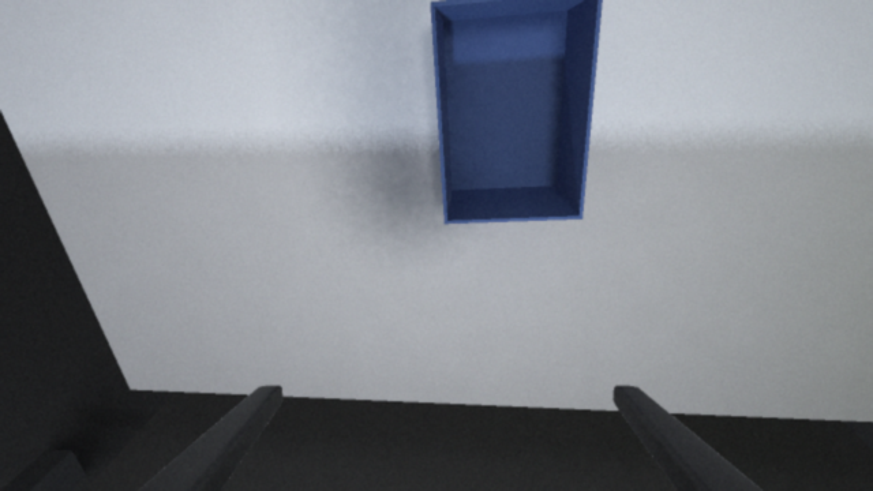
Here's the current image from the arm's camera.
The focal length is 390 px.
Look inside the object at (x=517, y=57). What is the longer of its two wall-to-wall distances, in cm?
Around 16.9 centimetres.

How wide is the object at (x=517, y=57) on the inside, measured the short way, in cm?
Around 11.7 centimetres.

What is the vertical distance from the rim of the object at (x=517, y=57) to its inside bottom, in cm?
Around 9.9 centimetres.

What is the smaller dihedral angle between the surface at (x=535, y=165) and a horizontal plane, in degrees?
Around 0 deg.

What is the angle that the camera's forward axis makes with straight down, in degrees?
Around 25 deg.

